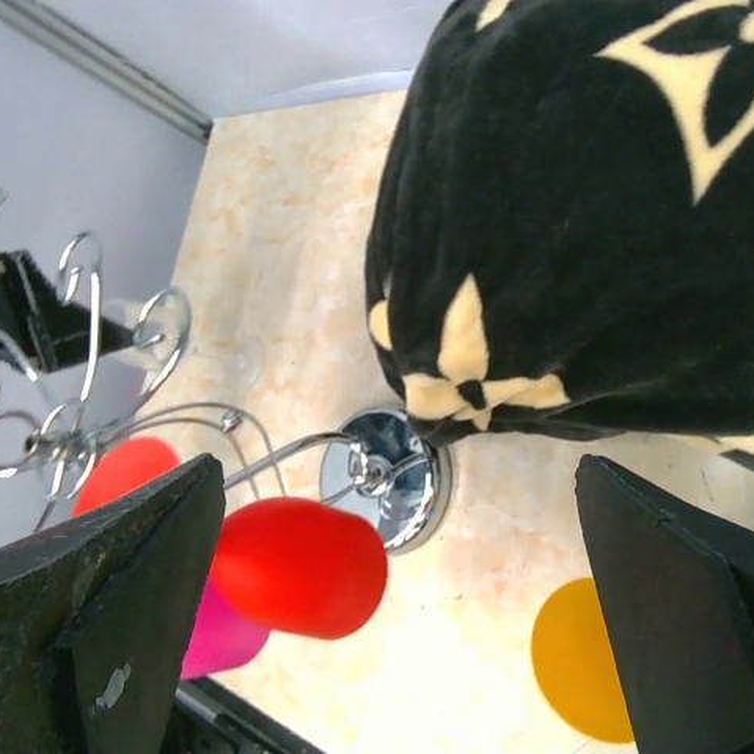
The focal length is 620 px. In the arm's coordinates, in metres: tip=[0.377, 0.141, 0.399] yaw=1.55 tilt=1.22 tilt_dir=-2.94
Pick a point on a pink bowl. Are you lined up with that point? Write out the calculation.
Pink bowl: at (225, 643)
Spot straight below the gripper: (673, 533)
Offset right in the picture ≈ -0.231 m
Offset up in the picture ≈ -0.070 m
Picture right, in the arm's axes = (cos(yaw), sin(yaw)) = (cos(1.55), sin(1.55)) = (0.021, 1.000)
Picture up, in the arm's axes = (-sin(yaw), cos(yaw)) = (-1.000, 0.021)
Move = offset right × picture right + offset up × picture up = -0.231 × (0.021, 1.000) + (-0.070) × (-1.000, 0.021) = (0.065, -0.232) m
Goal = tip + move = (0.377, 0.141) + (0.065, -0.232) = (0.442, -0.091) m
Distance to move = √(0.065² + (-0.232)²) = 0.241 m
Lined up (within 0.02 m)? 0.241 ≥ 0.02, so no
